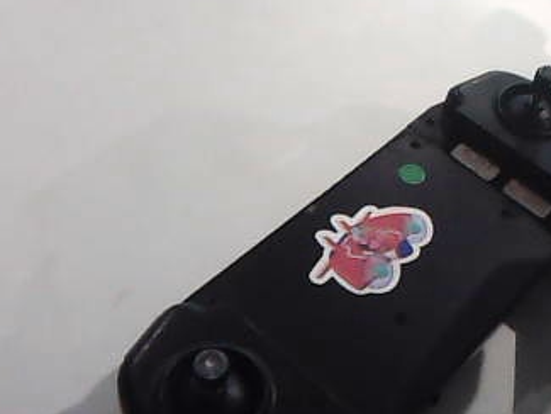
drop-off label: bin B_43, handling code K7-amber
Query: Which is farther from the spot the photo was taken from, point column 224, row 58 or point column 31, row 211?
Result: point column 224, row 58
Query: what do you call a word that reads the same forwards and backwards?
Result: a word like that is called a palindrome.
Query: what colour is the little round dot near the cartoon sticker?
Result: the little round dot is green.
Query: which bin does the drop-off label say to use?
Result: the label says to use bin B_43.
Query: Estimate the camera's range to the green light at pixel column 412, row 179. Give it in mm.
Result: 290 millimeters
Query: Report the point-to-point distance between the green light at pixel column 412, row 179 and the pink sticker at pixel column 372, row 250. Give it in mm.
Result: 39 millimeters
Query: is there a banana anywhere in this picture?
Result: no, there isn't one
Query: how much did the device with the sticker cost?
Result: can't tell from the photo
